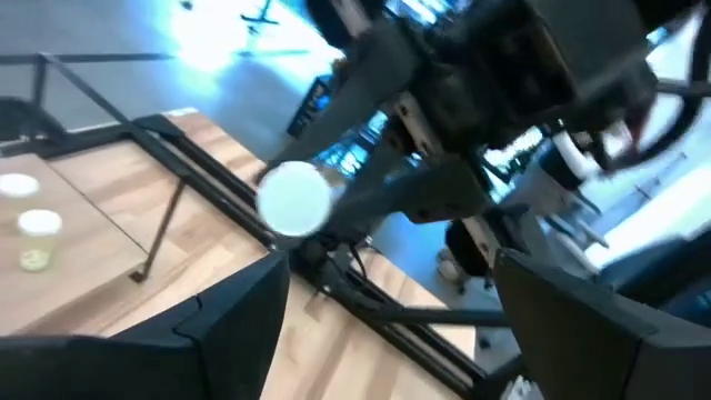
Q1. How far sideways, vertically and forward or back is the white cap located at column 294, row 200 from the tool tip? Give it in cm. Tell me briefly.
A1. 3.3 cm left, 1.2 cm up and 2.5 cm forward from the fingertips.

